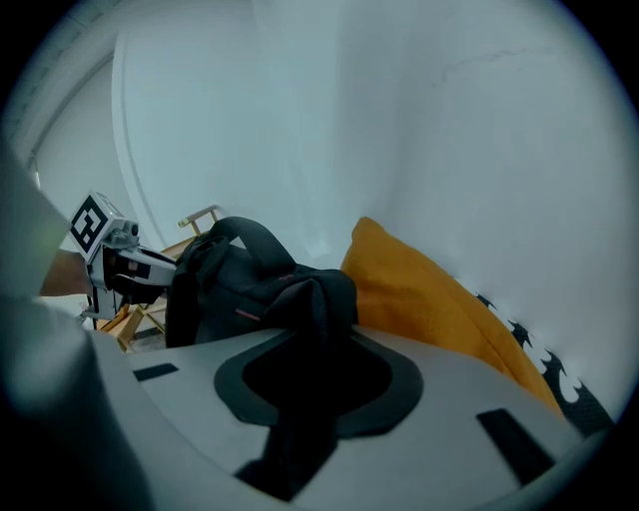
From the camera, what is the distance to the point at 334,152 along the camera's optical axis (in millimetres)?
387

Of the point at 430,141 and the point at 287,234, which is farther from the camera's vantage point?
the point at 287,234

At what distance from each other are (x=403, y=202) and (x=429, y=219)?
5.9 centimetres

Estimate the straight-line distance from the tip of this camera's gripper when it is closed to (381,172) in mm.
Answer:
293

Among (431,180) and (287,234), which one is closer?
(431,180)

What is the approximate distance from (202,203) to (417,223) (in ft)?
3.302

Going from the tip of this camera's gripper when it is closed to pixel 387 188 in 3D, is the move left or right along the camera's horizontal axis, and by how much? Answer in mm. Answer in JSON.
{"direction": "right", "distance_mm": 136}

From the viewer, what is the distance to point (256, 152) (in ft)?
2.284

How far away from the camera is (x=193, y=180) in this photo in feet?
2.103

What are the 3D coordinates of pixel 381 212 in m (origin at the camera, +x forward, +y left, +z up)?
(0.313, -0.131, 0.087)

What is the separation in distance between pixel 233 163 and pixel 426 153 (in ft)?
2.896

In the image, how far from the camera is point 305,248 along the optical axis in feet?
3.167

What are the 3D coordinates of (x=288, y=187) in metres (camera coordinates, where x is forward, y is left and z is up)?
(0.831, 0.198, 0.376)

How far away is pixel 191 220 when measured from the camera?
497mm

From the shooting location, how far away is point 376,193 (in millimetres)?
306

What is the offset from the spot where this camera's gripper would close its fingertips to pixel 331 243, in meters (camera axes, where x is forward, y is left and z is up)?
(0.602, -0.054, 0.094)

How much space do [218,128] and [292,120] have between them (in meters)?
0.410

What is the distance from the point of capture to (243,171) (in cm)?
72.1

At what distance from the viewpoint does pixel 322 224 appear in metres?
0.712

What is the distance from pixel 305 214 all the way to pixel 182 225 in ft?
2.022

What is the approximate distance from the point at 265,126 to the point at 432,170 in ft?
2.833

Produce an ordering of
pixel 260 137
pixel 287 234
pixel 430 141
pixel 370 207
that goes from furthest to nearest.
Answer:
1. pixel 287 234
2. pixel 260 137
3. pixel 370 207
4. pixel 430 141

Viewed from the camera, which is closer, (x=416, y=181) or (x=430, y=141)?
(x=430, y=141)

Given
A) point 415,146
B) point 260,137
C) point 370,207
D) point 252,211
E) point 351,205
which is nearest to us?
point 415,146

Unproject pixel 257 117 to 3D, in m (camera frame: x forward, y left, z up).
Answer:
(0.608, 0.344, 0.713)

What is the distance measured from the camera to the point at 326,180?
19.62 inches
